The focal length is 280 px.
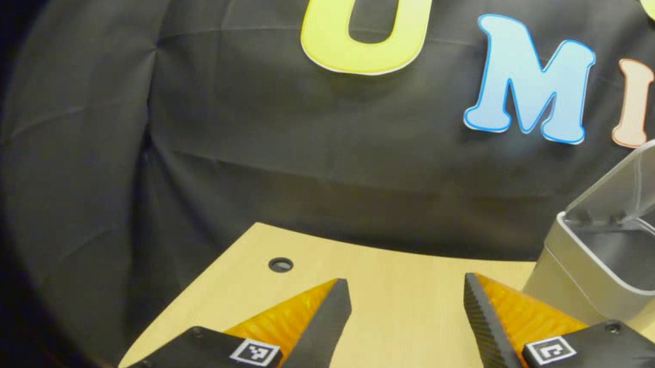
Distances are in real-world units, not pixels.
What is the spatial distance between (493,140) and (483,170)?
0.091m

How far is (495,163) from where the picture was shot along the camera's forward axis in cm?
58.5

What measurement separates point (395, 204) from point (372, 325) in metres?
0.360

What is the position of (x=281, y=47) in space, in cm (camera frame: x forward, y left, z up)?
(60.8, 13.8, 38.0)

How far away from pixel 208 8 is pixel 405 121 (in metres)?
0.711

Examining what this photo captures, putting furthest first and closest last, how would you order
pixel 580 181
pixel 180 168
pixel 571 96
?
pixel 180 168
pixel 580 181
pixel 571 96

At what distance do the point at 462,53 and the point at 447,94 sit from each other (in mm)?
125

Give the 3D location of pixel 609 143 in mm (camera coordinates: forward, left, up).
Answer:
(470, -809, 120)

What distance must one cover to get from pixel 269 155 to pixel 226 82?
261 millimetres

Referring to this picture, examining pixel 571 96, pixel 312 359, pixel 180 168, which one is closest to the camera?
pixel 312 359

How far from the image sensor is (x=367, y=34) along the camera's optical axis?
0.553m

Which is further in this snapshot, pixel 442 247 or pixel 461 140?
pixel 442 247

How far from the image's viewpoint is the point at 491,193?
61.6 cm

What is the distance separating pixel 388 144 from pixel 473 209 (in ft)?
0.990

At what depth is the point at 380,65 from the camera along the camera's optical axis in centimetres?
56.9

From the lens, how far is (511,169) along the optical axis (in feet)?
1.904

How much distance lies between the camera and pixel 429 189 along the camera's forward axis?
65.1 cm

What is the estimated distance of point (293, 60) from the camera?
0.614m

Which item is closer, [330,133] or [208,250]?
[330,133]

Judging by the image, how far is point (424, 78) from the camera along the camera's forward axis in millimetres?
559

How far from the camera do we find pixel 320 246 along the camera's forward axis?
2.200ft

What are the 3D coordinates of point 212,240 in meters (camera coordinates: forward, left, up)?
(0.892, 0.415, -0.227)

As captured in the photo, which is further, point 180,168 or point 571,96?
point 180,168
